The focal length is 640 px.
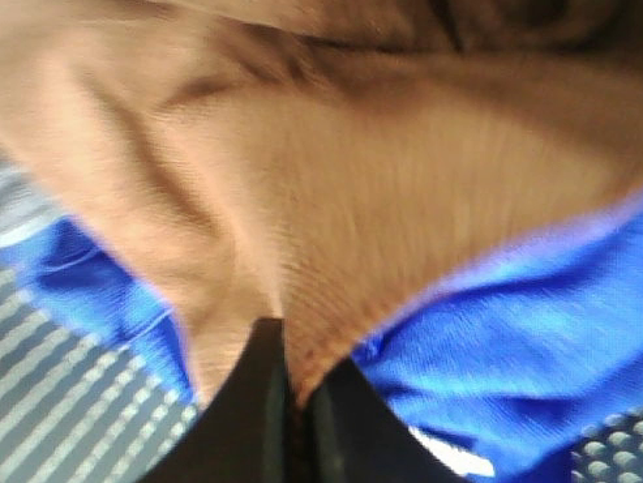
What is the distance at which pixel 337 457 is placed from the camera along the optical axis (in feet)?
0.25

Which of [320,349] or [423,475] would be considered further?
[320,349]

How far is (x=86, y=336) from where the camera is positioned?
0.27 meters

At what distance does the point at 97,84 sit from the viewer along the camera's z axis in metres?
0.20

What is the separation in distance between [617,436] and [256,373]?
0.677 ft

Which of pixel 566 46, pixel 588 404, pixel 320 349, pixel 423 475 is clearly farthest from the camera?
pixel 588 404

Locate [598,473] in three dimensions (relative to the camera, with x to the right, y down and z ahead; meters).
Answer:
(0.101, 0.085, 0.251)

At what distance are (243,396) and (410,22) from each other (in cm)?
12.9

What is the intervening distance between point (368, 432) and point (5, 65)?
163mm

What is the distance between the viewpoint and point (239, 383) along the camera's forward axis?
0.304 feet

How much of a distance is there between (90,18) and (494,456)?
0.20 m

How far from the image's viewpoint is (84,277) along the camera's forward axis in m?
0.26

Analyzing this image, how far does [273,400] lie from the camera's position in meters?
0.09

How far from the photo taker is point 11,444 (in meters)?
0.22

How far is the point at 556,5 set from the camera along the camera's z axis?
7.08 inches

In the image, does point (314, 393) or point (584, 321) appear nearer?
point (314, 393)

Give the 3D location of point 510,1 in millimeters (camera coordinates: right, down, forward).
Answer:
(52, -66, 176)

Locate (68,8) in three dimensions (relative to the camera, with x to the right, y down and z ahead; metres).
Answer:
(-0.072, -0.066, 0.177)

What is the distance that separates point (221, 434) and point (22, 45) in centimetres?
15.1

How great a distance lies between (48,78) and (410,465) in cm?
16.8

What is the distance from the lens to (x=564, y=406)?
0.24 metres

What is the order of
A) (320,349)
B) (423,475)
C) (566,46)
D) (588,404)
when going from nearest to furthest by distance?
(423,475), (320,349), (566,46), (588,404)

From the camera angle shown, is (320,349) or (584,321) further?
(584,321)
